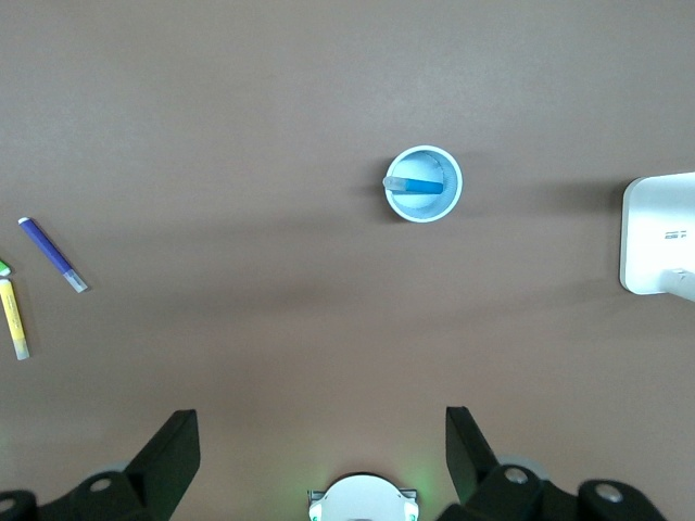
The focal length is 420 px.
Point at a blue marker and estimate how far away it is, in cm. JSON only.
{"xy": [37, 236], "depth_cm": 60.8}
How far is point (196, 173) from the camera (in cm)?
59.0
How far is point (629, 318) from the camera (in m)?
0.625
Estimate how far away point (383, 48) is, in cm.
54.3
